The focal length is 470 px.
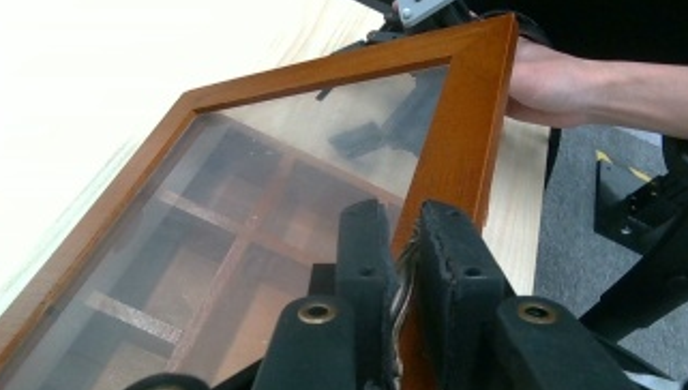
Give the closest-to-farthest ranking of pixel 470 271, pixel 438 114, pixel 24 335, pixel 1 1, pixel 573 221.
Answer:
pixel 470 271 < pixel 438 114 < pixel 24 335 < pixel 1 1 < pixel 573 221

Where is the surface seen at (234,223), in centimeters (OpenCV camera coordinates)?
(-5.1, 1.4, 21.7)

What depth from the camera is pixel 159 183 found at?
261mm

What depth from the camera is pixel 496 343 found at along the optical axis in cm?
7.2

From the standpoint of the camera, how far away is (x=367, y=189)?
189 millimetres

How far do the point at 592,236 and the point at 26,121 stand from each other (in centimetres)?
152.4

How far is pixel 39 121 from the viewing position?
0.33 m

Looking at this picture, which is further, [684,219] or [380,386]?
[684,219]

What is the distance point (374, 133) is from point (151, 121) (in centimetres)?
21.9

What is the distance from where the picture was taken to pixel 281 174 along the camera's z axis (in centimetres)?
22.3

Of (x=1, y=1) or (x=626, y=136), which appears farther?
(x=626, y=136)

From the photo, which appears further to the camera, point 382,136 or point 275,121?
point 275,121

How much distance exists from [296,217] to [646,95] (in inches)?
11.38

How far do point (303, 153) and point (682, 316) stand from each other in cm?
161.1

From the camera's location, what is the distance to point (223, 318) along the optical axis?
186mm

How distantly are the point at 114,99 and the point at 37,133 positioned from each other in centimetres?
5.8

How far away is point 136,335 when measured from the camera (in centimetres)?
19.9

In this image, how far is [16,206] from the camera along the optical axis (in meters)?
0.29

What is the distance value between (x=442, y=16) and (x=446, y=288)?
0.25m

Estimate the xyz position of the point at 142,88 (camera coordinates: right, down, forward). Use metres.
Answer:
(-0.157, -0.083, 0.370)

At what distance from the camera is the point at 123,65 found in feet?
1.24

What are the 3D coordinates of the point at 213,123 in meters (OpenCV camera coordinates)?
(-0.077, -0.042, 0.280)

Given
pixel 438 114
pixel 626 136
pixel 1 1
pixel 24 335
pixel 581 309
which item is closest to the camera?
pixel 438 114
